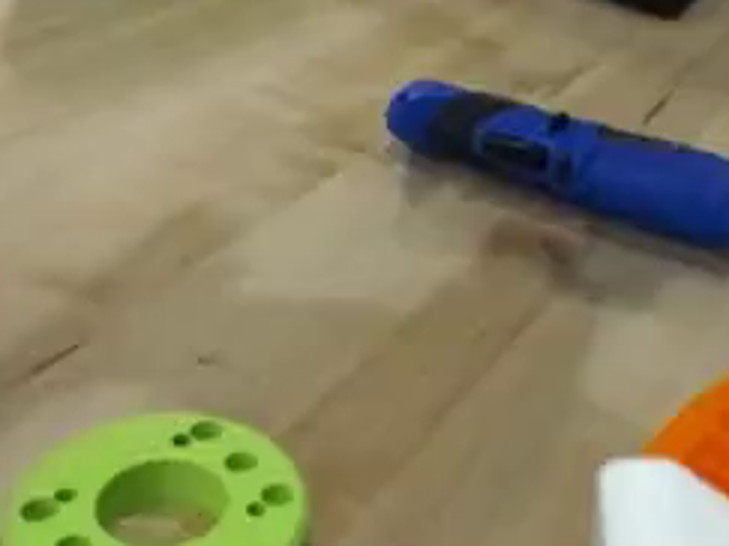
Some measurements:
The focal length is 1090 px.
### distance from camera to the spot at <64, 388>, in cm?
42.8 centimeters

### distance from camera to the spot at <172, 247>, in cm?
51.0 centimeters

### distance from camera to the spot at <217, 364>, in cm?
44.5 centimeters

### distance from camera to the spot at <244, 493>, in cm?
35.9 centimeters

